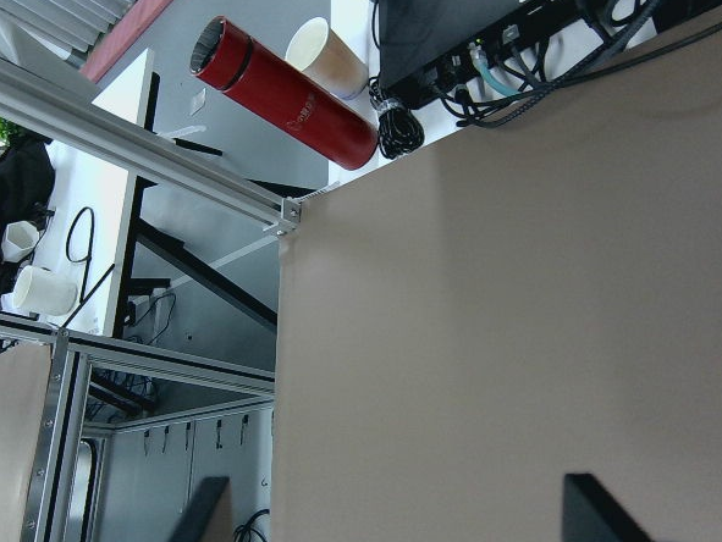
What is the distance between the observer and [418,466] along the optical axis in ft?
1.538

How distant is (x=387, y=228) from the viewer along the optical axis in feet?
1.911

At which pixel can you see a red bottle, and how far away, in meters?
(285,94), 0.607 meters

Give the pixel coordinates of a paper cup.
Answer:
(325,59)

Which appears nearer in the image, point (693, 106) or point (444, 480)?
point (693, 106)

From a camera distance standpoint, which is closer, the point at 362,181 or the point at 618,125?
the point at 618,125

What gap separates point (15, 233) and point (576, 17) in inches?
59.40

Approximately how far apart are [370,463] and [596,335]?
229 millimetres

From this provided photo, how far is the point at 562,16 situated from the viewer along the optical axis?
20.21 inches

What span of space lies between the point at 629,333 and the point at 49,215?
1553mm

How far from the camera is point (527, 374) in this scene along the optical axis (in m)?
0.423

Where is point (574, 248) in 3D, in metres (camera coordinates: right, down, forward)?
(0.160, -0.017, 0.430)

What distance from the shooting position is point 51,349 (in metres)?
0.888

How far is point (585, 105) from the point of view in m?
0.464

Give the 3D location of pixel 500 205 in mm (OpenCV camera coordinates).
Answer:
(119, -56, 491)

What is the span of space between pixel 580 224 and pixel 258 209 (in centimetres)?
37.4

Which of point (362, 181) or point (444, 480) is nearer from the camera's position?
point (444, 480)

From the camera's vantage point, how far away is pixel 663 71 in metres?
0.425

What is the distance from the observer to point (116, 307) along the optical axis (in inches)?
42.60
